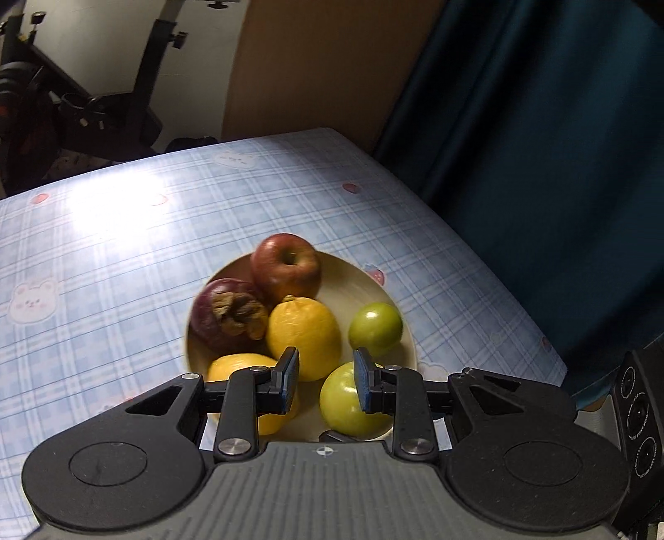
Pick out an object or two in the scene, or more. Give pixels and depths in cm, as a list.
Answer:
- dark purple fruit (226, 320): 18.6 cm
- small green fruit (376, 330): 24.3 cm
- bowl (353, 270): 28.4 cm
- dark curtain (540, 166): 34.7 cm
- red apple (286, 266): 21.9 cm

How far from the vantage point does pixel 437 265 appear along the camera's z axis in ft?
1.22

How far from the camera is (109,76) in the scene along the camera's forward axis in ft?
2.22

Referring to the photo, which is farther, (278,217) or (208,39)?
(208,39)

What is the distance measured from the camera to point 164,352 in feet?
0.67

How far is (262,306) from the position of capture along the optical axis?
0.673 feet

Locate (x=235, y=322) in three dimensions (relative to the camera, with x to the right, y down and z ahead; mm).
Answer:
(-61, 30, 189)

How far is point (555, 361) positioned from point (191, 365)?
17.73 inches

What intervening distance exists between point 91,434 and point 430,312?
12.32 inches

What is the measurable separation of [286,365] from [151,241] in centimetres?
22.9

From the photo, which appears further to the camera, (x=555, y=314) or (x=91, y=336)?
(x=555, y=314)

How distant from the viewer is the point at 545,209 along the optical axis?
0.36m

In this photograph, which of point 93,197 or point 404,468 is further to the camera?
point 93,197

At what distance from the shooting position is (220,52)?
82.4 centimetres

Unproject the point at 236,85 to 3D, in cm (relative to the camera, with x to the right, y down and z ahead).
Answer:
(-16.3, -32.7, 43.5)

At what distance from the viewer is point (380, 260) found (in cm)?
34.1

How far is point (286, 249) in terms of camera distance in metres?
0.23

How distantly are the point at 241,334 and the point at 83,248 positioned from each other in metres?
0.20
